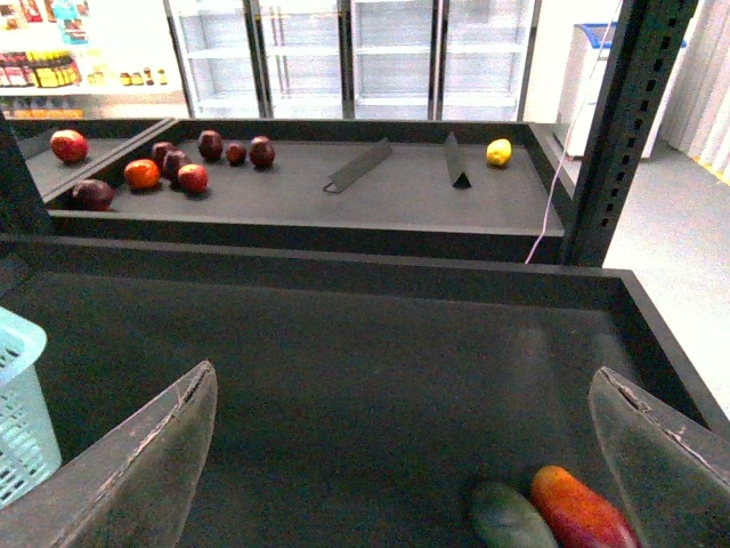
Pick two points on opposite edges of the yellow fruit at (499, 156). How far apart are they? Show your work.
Real size ≈ 8.0 cm
Edge pixels: (499, 139), (499, 168)
Size in pixels = 168 - 139 = 29 px
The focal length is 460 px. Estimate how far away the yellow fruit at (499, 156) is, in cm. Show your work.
Distance = focal length * real size / size in pixels = 460 * 8.0 / 29 = 126.9 cm
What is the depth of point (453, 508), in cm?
47.9
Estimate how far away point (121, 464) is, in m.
0.068
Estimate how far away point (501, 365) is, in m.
0.663
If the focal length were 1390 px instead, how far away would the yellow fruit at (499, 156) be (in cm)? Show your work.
Distance = focal length * real size / size in pixels = 1390 * 8.0 / 29 = 383.4 cm
